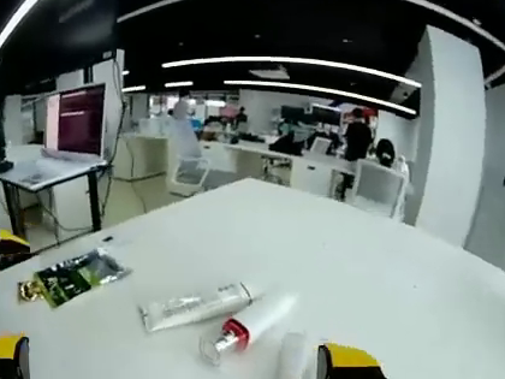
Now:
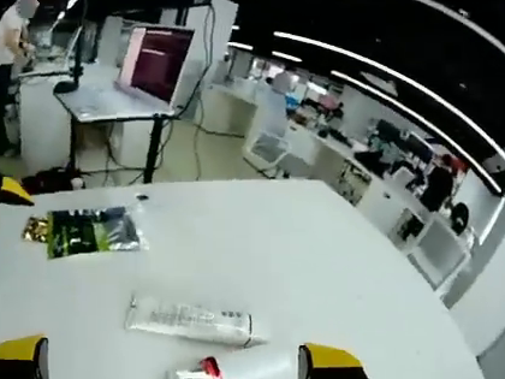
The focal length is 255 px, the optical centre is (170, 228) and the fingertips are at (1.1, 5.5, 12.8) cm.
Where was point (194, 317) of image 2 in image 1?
[199, 301]
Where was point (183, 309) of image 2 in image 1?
[187, 300]
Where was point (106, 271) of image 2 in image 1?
[107, 299]
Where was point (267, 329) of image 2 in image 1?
[259, 286]
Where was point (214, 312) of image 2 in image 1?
[213, 292]
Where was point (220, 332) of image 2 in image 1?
[226, 304]
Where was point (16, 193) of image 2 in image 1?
[15, 240]
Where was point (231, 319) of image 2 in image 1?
[228, 291]
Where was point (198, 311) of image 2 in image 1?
[200, 296]
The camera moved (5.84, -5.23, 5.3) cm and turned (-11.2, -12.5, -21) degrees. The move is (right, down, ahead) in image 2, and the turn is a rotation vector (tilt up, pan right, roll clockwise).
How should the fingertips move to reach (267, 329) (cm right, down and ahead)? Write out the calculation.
Match in image 1: (259, 286)
Lens distortion: too large to triangulate
Depth: about 30.7 cm
Right of the camera: about 13.1 cm
Down from the camera: about 13.6 cm
Offset = (right, down, depth) - fingertips = (13.1, 13.6, 30.7) - (1.1, 5.5, 12.8) = (12.0, 8.1, 17.9) cm
If I closed now, would that point be between the fingertips? no
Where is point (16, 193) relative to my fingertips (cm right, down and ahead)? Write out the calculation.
Match in image 1: (15, 240)
Lens distortion: large, but it mostly cancels out here
Without the rotation = (15, 240) rotated by (11.2, 12.5, 21) degrees = (93, 149)
Parallax in x = 93 - 16 = 77 px
Pixels from centre = 93 - 170 = -77 px
Depth = (focal length * move right - pixels from centre * move ahead) / parallax = (255 * 5.84 - (-77) * 5.3) / 77 = (1489.2 - (-408.1)) / 77 = 1897.3 / 77 = 24.6 cm
Right of the camera: about -17.2 cm
Down from the camera: about -3.9 cm
Offset = (right, down, depth) - fingertips = (-17.2, -3.9, 24.6) - (1.1, 5.5, 12.8) = (-18.3, -9.4, 11.8) cm
If I closed now, would that point be between the fingertips? no
